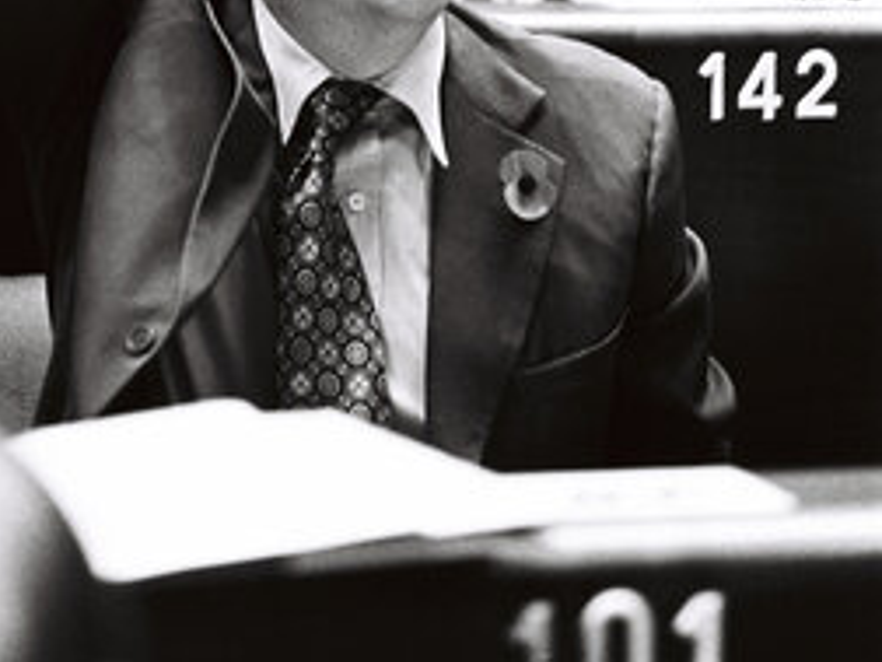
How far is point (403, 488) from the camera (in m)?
2.386
